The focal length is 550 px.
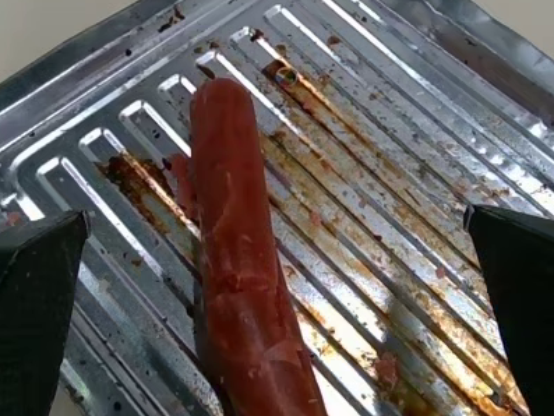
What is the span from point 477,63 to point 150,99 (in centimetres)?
8.9

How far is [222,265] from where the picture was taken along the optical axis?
0.375 feet

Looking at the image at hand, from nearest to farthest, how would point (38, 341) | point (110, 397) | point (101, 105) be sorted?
point (38, 341), point (110, 397), point (101, 105)

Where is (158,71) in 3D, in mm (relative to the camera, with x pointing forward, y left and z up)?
(144, 31, 36)

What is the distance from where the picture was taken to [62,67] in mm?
139

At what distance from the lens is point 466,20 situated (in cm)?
15.4

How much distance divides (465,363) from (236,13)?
106 mm

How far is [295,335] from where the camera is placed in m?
0.11

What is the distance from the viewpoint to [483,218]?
0.10 meters

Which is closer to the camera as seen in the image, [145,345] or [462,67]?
[145,345]

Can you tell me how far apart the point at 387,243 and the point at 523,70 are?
0.06 metres

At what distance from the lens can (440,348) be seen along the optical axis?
0.12 metres

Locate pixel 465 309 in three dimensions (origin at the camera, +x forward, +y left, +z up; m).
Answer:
(0.128, -0.042, -0.023)

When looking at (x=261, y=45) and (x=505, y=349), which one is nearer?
(x=505, y=349)

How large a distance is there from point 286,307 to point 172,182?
4.3 cm

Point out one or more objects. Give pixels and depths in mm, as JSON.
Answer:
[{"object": "dark red-brown sausage", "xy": [242, 292], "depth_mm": 111}]

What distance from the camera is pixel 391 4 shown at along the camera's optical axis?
15.7 centimetres

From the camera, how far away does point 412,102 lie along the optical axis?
0.482 feet
